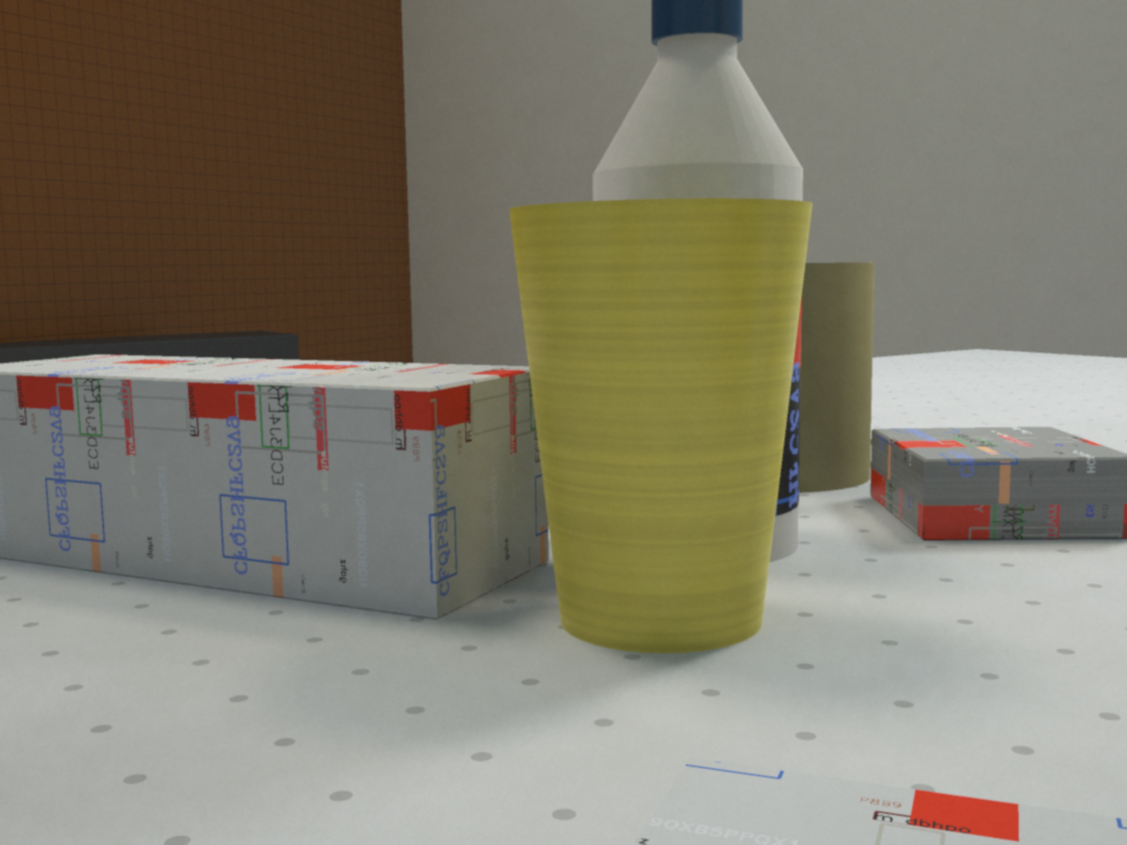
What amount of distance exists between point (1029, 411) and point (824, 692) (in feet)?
1.76

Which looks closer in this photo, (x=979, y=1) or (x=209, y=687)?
(x=209, y=687)

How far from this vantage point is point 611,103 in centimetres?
420.9

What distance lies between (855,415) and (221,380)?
0.897 feet

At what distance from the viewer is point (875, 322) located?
3.82 metres

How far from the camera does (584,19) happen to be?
4222 millimetres

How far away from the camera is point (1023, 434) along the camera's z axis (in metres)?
0.45

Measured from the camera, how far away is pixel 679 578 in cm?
28.5

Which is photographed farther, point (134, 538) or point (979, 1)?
point (979, 1)

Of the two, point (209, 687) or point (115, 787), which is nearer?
point (115, 787)

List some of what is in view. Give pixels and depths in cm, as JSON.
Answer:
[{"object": "box", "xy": [276, 476], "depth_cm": 33.8}]

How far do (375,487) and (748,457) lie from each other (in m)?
0.11

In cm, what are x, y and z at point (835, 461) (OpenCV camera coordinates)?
(11.6, 1.7, 49.2)

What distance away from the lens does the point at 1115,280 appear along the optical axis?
3.44 metres

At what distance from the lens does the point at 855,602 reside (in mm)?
331

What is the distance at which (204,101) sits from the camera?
12.422ft

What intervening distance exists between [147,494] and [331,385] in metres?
0.08

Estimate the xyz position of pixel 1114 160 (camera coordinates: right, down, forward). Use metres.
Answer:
(1.624, -0.774, 3.406)
